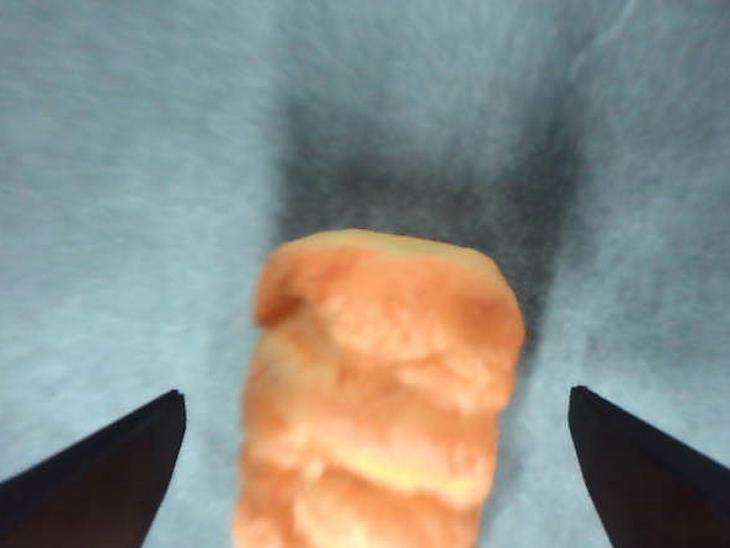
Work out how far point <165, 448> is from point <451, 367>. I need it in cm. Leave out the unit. 6.0
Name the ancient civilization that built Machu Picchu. The Inca
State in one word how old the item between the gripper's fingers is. Unknown
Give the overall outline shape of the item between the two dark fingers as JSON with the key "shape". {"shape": "rounded rectangle"}
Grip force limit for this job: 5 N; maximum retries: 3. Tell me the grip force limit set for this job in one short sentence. The grip force limit is 5 N.
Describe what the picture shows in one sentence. A lumpy, golden-orange item that looks like bread lies on a blue-grey surface between two dark gripper fingers.
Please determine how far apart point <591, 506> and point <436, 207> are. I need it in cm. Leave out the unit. 8.9
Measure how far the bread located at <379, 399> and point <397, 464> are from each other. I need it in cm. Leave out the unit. 1.2
